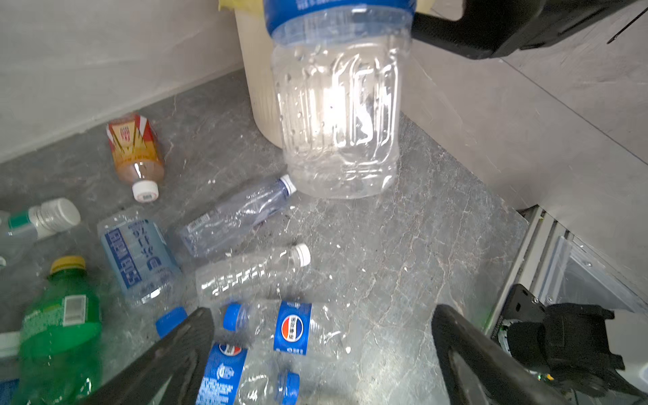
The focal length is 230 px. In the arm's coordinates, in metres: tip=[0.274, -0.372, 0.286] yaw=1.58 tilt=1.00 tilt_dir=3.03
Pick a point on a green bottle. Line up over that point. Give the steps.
Green bottle: pixel (59, 352)
Where the gripper would land: (291, 330)
Gap right in the picture ≈ -0.233 m
Gap up in the picture ≈ -0.016 m
Picture right, in the arm's axes = (cos(yaw), sin(yaw)) = (cos(1.58), sin(1.58)) = (-0.009, 1.000)
Picture up, in the arm's axes = (-sin(yaw), cos(yaw)) = (-1.000, -0.009)
Move = gap right · picture right + gap up · picture up = -0.233 · (-0.009, 1.000) + (-0.016) · (-1.000, -0.009) = (0.018, -0.233) m
Goal = tip + move = (0.274, -0.372) + (0.018, -0.233) = (0.292, -0.605) m
Length of the move = √(0.018² + (-0.233)²) = 0.234 m
Lined up to begin with (within 0.02 m)? 0.234 ≥ 0.02, so no
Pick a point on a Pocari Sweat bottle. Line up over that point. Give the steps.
Pocari Sweat bottle: pixel (340, 52)
Where the gripper would land: (291, 330)
Gap right in the picture ≈ -0.002 m
Gap up in the picture ≈ 0.086 m
Picture right, in the arm's axes = (cos(yaw), sin(yaw)) = (cos(1.58), sin(1.58)) = (-0.009, 1.000)
Picture up, in the arm's axes = (-sin(yaw), cos(yaw)) = (-1.000, -0.009)
Move = gap right · picture right + gap up · picture up = -0.002 · (-0.009, 1.000) + 0.086 · (-1.000, -0.009) = (-0.086, -0.003) m
Goal = tip + move = (0.274, -0.372) + (-0.086, -0.003) = (0.188, -0.375) m
Length of the move = √((-0.086)² + (-0.003)²) = 0.086 m
Lined up to begin with (within 0.02 m)? 0.086 ≥ 0.02, so no
